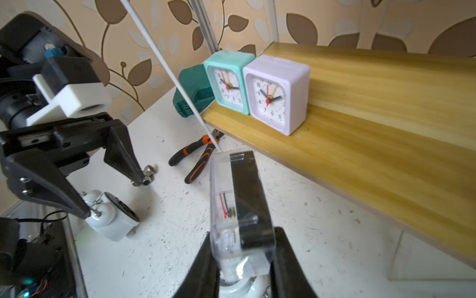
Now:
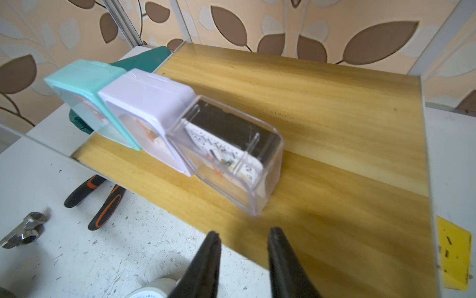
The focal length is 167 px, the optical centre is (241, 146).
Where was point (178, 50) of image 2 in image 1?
[267, 48]
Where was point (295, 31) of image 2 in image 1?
[371, 30]
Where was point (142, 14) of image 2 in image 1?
[224, 25]
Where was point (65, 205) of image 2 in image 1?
[169, 163]
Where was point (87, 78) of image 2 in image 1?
[231, 60]
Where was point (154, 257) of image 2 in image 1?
hidden
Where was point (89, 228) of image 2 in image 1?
[185, 181]
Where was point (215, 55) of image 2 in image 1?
[300, 50]
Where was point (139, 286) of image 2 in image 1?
hidden
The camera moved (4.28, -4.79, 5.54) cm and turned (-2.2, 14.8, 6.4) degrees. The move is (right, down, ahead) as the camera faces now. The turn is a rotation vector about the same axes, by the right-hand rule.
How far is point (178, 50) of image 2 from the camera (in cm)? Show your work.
Same point in image 1: (267, 48)
Lens distortion: small, but non-square pixels can throw off triangulation
Depth by eye: about 24.8 cm
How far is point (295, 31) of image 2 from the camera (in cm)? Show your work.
Same point in image 1: (371, 30)
Lens distortion: small, but non-square pixels can throw off triangulation
Depth by eye: about 37.7 cm
